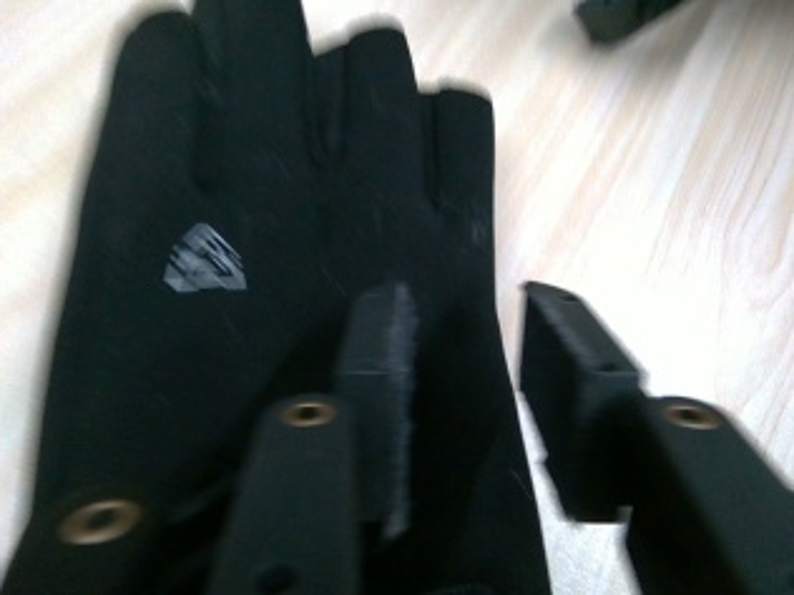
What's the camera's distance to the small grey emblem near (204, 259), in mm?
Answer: 135mm
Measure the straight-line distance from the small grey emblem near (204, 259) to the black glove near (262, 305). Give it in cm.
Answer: 1.9cm
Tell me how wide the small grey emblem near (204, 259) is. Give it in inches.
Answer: 0.6in
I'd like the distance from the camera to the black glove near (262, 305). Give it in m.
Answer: 0.134m
